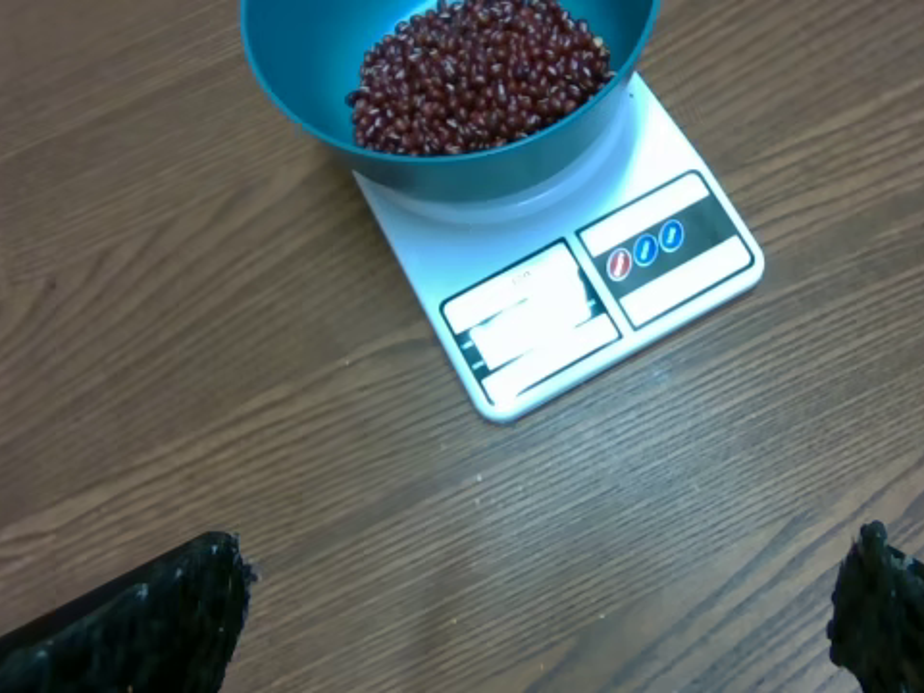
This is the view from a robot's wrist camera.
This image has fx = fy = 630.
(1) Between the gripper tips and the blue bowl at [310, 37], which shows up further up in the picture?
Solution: The blue bowl at [310, 37] is further up in the picture.
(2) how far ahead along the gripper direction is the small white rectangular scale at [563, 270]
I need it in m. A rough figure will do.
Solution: It's 0.21 meters.
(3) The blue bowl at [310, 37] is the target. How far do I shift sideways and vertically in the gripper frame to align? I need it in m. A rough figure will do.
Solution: It's 0.11 meters to the left and 0.07 meters up.
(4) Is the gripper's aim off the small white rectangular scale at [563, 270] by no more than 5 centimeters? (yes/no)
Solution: Yes
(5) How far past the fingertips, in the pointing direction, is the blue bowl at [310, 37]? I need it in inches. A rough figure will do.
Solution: Roughly 10 inches.
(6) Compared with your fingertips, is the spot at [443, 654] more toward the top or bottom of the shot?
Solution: The spot at [443, 654] is closer to the bottom edge than the fingertips.
